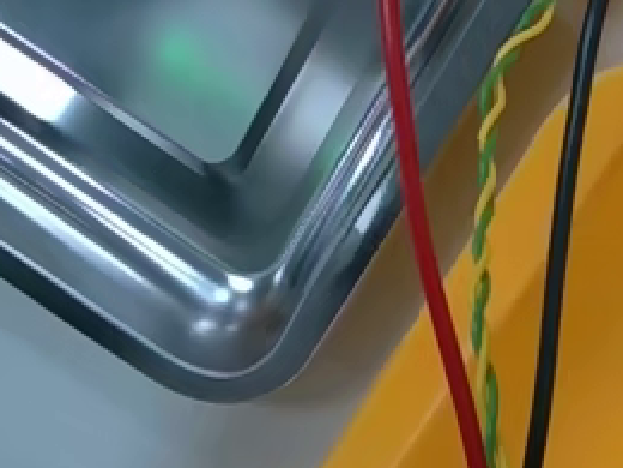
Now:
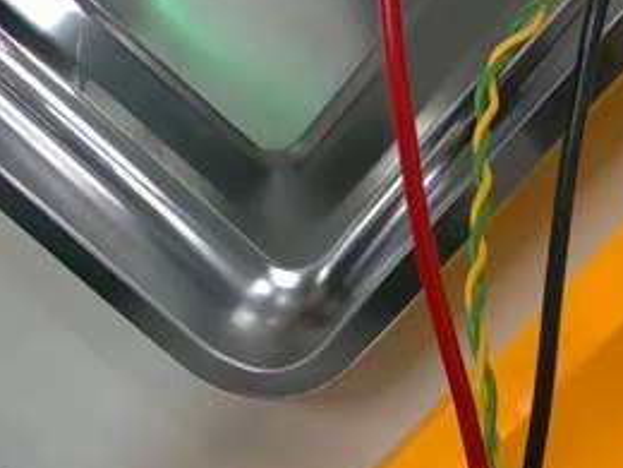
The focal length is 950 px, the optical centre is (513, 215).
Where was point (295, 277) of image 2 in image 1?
[252, 281]
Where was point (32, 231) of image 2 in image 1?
out of view
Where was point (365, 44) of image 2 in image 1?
[285, 44]
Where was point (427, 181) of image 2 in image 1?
[361, 167]
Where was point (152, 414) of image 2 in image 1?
[146, 437]
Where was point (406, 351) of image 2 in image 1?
[373, 341]
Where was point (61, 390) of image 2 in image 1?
[60, 425]
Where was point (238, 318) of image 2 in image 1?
[203, 327]
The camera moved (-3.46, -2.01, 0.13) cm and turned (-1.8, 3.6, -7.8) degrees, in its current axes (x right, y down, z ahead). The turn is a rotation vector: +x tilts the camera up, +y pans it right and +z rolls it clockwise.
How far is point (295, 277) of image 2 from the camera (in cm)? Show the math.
Match in image 1: (252, 281)
Lens distortion: small
Without the rotation = (252, 281) rotated by (1.8, -3.6, 7.8) degrees = (182, 211)
Disparity in x = 182 - 295 = -113 px
Pixels from centre = 182 - 513 = -331 px
Depth = (focal length · move right - pixels from centre · move ahead) / disparity = (950 · (-3.46) - (-331) · 0.13) / (-113) = (-3287 - (-43.03)) / (-113) = -3243.97 / (-113) = 28.7 cm
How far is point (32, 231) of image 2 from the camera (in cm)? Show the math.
Match in image 1: out of view, so can't triangulate
Depth ≈ 28.0 cm
